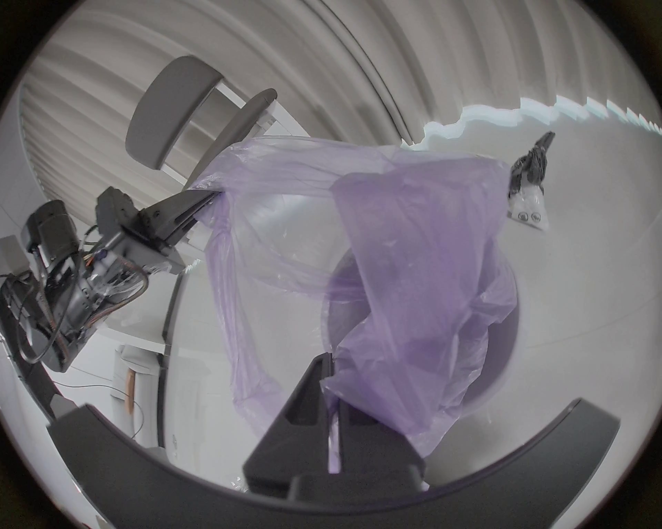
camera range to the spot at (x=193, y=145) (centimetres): 56
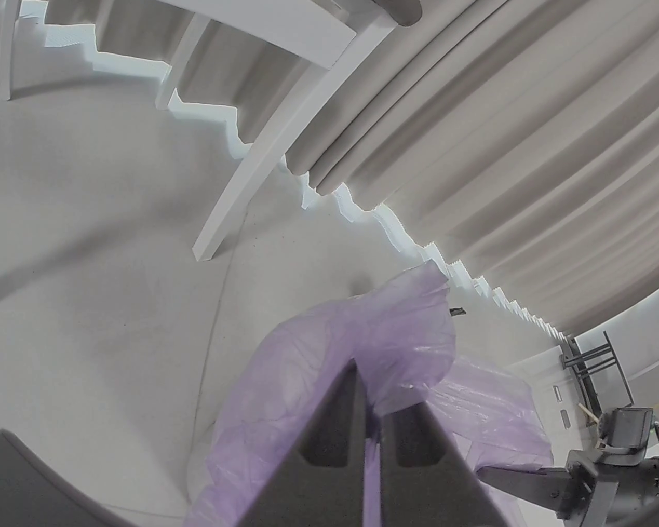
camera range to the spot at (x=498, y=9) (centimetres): 30
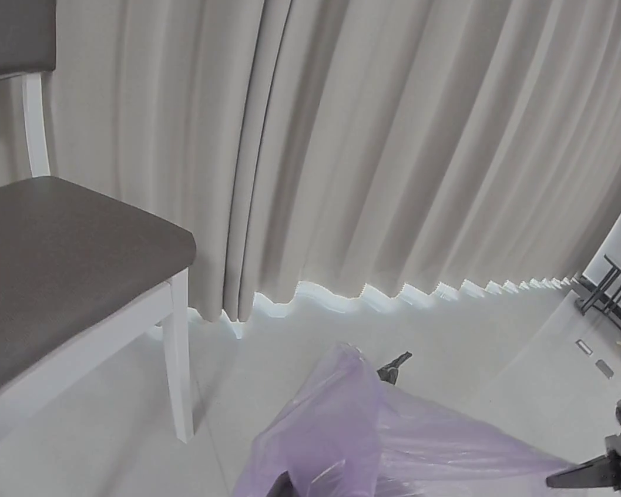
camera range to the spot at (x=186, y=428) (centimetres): 48
